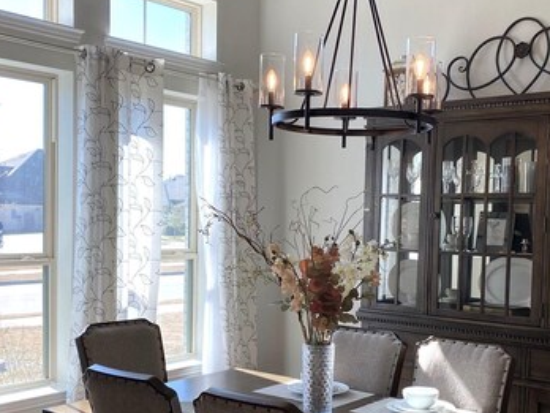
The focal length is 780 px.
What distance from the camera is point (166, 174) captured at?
478cm

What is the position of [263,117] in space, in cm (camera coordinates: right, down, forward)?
(-8, -58, 521)

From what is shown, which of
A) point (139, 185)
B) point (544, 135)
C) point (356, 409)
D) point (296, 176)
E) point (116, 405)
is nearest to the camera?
point (116, 405)

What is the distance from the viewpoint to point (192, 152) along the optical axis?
16.2 feet

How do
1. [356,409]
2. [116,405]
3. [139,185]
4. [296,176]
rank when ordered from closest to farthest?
[116,405] < [356,409] < [139,185] < [296,176]

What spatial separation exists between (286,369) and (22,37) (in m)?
2.69

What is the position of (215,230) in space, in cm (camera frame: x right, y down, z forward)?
(-36, 15, 485)

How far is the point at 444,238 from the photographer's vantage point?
158 inches

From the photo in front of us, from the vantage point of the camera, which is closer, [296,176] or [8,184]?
[8,184]

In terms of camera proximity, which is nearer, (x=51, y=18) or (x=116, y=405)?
(x=116, y=405)

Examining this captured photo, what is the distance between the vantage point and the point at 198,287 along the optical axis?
16.2 feet

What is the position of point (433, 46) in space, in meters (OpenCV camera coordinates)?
(0.50, -0.50, 2.48)

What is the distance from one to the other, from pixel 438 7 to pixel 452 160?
100 centimetres

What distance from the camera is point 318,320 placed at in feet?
9.04

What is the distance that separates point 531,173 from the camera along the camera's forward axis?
146 inches

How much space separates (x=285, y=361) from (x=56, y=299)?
1.73m

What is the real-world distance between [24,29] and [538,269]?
9.03ft

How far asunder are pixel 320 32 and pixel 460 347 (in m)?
2.53

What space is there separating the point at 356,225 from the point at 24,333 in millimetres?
2024

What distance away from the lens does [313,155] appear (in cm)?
507

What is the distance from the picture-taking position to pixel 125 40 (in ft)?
14.5

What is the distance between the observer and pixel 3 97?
4.08m

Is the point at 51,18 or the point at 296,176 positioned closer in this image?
the point at 51,18
